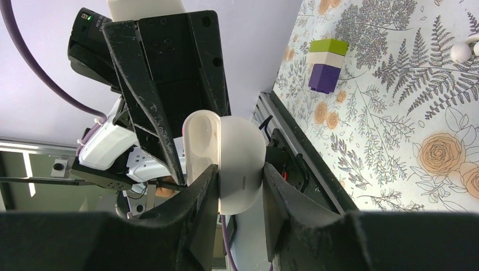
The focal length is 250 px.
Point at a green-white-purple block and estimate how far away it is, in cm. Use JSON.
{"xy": [325, 73], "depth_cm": 38.5}
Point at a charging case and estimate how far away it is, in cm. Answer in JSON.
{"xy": [223, 140], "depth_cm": 12.3}
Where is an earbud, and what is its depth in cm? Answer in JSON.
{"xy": [461, 53], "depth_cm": 20.8}
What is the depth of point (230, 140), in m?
0.124
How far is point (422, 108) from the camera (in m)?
0.247
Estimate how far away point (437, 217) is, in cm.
3.3
